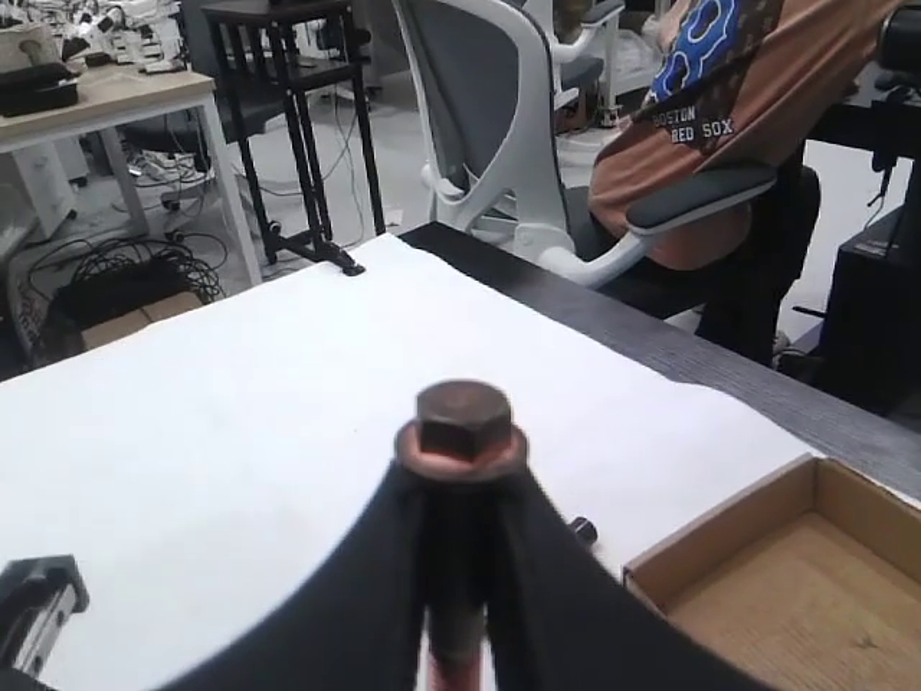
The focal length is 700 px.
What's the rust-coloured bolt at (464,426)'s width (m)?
0.015 metres wide.
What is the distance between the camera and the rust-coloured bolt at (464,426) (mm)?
101 millimetres, roughly.
